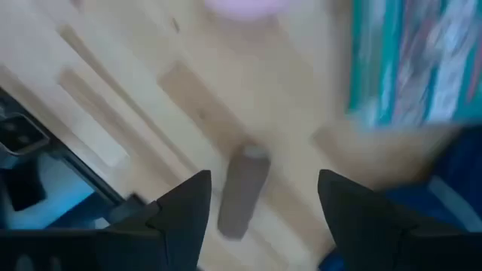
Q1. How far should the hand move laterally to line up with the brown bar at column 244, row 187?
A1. left: 0.8 cm

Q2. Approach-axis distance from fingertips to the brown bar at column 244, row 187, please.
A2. roughly 13.5 cm

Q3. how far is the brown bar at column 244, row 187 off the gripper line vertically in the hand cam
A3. down: 9.0 cm

